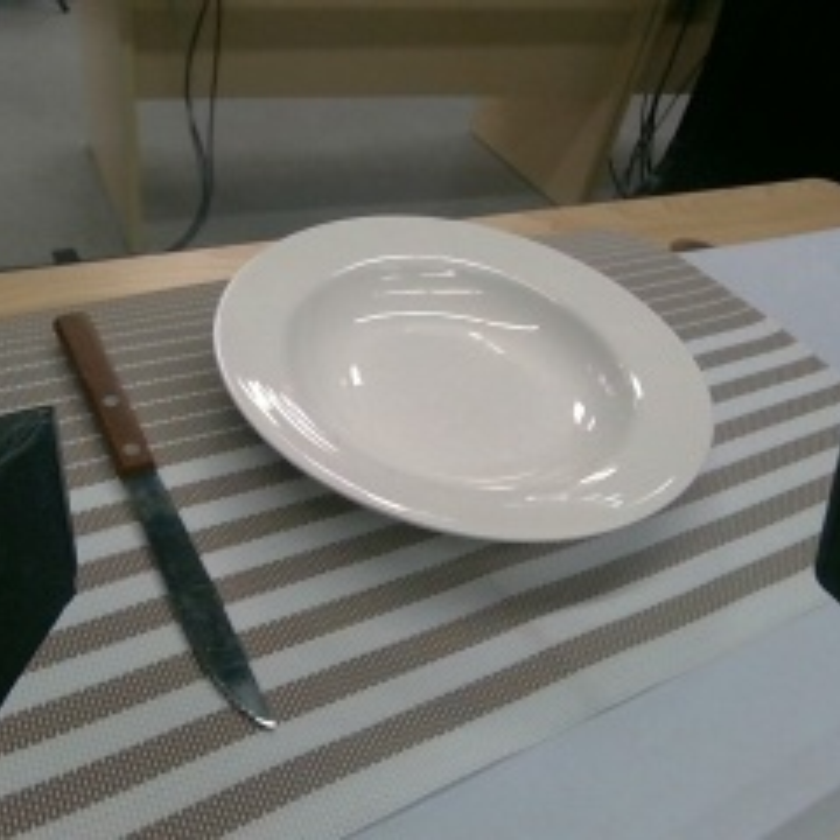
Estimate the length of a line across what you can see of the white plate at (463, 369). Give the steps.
True span ≈ 20.6 cm
Edges: (215, 317), (707, 440)
Span in the image = sqrt((707 - 215)^2 + (440 - 317)^2) = 507 px
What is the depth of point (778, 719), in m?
0.256
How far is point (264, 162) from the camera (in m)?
2.023
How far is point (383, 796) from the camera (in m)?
0.219
